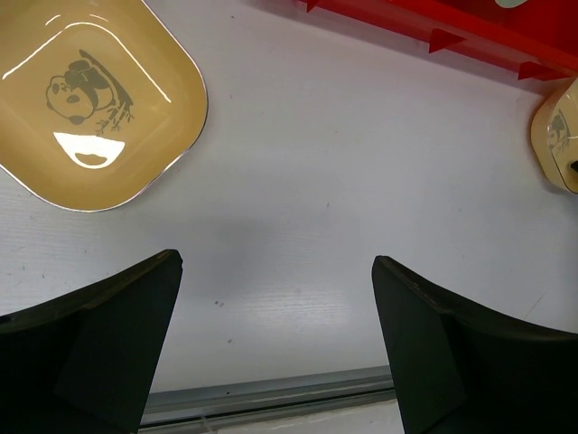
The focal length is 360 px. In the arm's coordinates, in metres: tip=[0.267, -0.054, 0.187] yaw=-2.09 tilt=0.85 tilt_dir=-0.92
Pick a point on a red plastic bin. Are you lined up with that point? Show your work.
Red plastic bin: pixel (530, 40)
Where the gripper would land if lowered vertically: (201, 217)
Gap right in the picture ≈ 0.293 m
Gap up in the picture ≈ 0.166 m
Picture right, in the arm's axes = (cos(yaw), sin(yaw)) = (cos(-2.09), sin(-2.09)) = (-0.496, -0.868)
Picture up, in the arm's axes = (-sin(yaw), cos(yaw)) = (0.868, -0.496)
Move = gap right × picture right + gap up × picture up = 0.293 × (-0.496, -0.868) + 0.166 × (0.868, -0.496) = (-0.001, -0.337) m
Target = tip + move = (0.267, -0.054) + (-0.001, -0.337) = (0.266, -0.391) m
Length of the move = √((-0.001)² + (-0.337)²) = 0.337 m
Lined up (within 0.02 m)? 0.337 ≥ 0.02, so no
